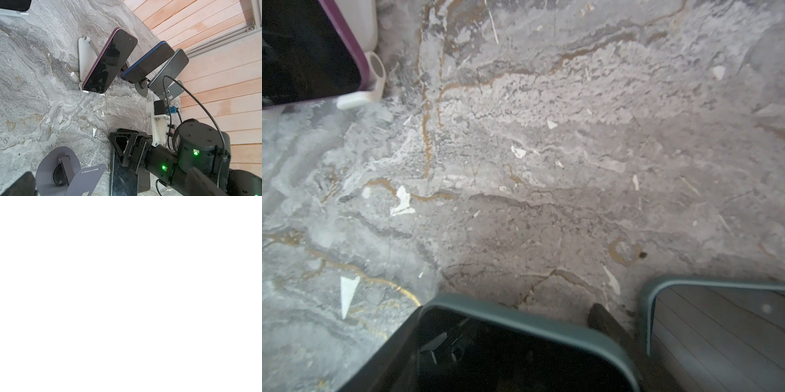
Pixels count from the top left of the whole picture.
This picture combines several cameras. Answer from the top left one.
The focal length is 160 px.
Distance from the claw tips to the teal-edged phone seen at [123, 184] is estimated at 13 in.
